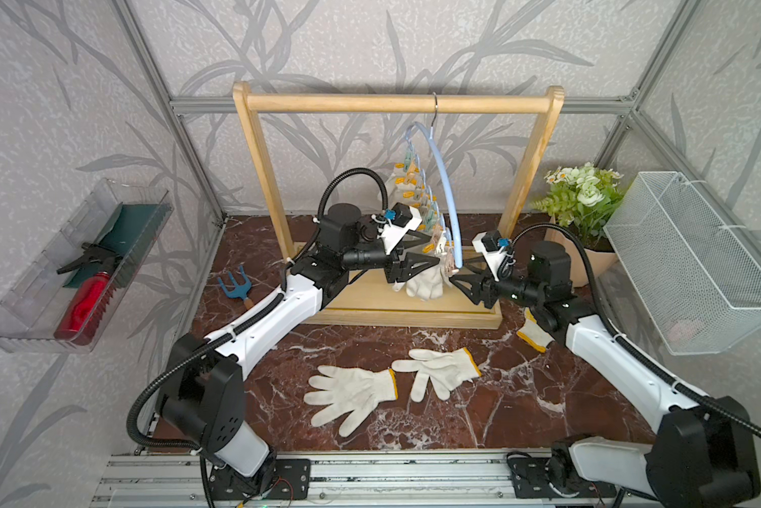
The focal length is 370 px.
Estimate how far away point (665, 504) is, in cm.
44.2
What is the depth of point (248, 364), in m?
0.473
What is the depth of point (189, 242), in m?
1.108
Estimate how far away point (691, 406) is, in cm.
43.1
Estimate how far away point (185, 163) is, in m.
1.067
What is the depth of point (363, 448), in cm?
79.3
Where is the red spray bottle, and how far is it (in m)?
(83, 311), 0.601 m
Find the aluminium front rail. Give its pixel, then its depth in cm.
(394, 480), 76.4 cm
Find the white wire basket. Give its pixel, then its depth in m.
(695, 281), 0.648 m
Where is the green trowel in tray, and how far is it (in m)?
(130, 229), 0.771 m
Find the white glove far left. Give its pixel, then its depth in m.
(356, 394), 0.855 m
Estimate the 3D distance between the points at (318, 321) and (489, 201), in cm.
69.1
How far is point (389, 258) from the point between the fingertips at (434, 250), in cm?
10.6
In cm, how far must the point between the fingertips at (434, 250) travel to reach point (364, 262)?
14.5
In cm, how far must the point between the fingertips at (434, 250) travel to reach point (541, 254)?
19.1
